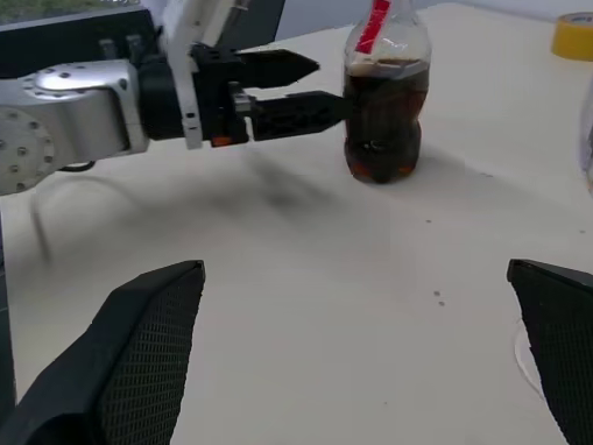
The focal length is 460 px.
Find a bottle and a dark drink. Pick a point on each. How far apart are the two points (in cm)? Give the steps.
Bottle: at (389, 49), depth ≈ 30.8 cm
Dark drink: at (387, 90), depth ≈ 31.6 cm
Difference in the image plane ≈ 2.5 cm
Depth difference = 31.6 - 30.8 = 0.8 cm
Straight-line distance = √(difference in the image plane² + depth difference²) = √(2.5² + 0.8²) = 2.6 cm
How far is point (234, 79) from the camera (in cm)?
30.8
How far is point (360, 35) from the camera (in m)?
0.310
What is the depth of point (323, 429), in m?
0.213
